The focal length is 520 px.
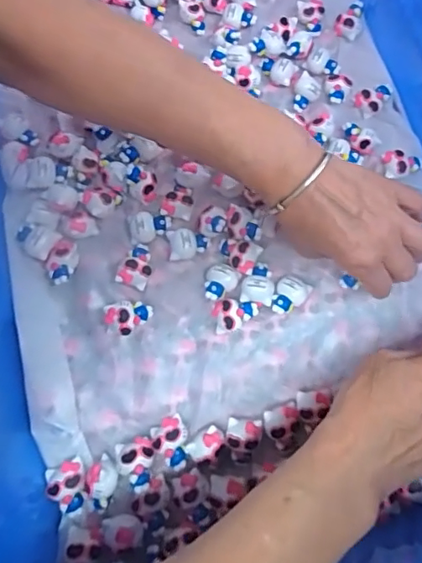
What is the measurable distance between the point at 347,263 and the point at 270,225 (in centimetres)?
9.8

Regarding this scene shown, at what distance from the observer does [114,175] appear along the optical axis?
43.9cm

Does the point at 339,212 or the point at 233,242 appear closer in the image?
the point at 339,212

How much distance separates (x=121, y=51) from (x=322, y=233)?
171 mm

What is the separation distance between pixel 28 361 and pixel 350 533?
254 mm

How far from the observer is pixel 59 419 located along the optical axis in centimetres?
41.2

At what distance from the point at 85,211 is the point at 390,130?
27.5 centimetres

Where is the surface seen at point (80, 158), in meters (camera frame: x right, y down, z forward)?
(-0.110, -0.109, 0.451)

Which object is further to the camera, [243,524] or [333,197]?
[333,197]

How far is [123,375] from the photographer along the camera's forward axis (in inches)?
16.90

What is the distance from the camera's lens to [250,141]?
0.32m

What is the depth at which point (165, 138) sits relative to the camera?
12.70 inches

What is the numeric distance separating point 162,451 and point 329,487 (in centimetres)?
15.5

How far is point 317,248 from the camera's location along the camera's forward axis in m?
0.36

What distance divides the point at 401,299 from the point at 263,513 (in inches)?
8.28

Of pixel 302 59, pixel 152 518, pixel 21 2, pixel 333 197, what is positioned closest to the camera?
pixel 21 2

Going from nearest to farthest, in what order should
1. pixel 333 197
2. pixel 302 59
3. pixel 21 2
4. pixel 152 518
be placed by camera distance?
1. pixel 21 2
2. pixel 333 197
3. pixel 152 518
4. pixel 302 59

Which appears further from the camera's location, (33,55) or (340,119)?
(340,119)

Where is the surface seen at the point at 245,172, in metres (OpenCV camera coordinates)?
(0.022, -0.071, 0.323)

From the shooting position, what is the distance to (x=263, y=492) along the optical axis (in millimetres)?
288

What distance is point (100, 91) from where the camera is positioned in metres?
0.30

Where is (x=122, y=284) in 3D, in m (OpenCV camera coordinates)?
(-0.068, -0.002, 0.436)

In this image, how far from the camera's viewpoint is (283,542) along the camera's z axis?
270 millimetres
